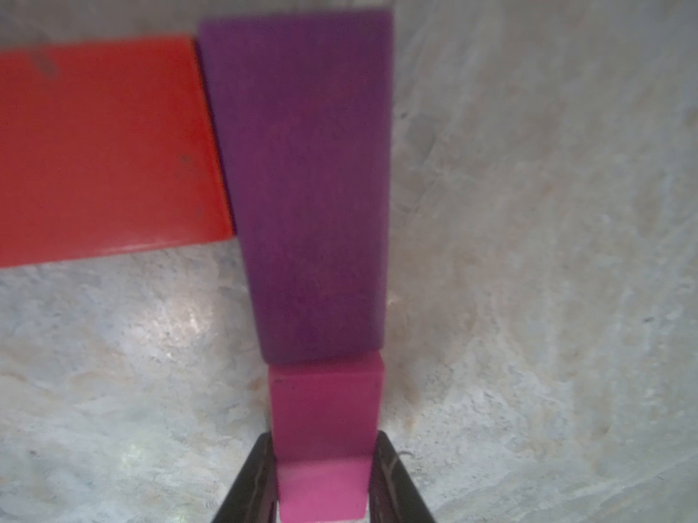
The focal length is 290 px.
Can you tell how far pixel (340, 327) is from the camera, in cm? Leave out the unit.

6.5

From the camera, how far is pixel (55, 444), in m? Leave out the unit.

0.084

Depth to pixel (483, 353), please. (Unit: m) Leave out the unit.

0.098

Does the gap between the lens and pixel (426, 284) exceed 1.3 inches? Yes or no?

yes

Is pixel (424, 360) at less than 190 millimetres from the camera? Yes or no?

yes

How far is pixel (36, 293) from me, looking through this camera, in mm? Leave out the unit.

65

